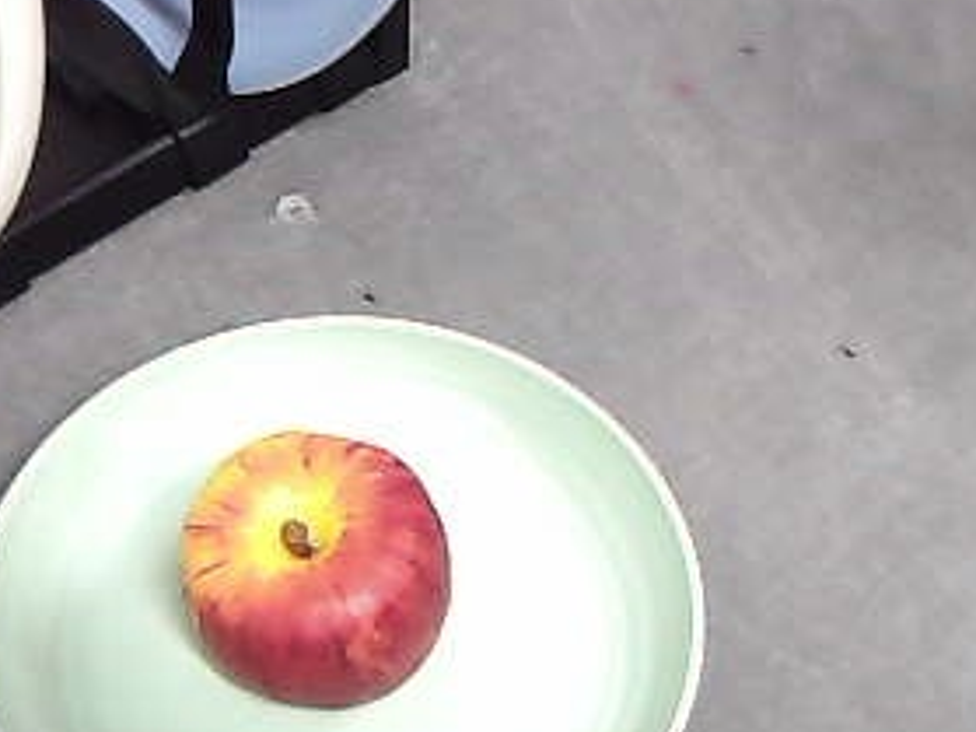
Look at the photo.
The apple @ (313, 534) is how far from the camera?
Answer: approx. 16.0 in
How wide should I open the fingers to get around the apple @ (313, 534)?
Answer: approx. 2.6 in
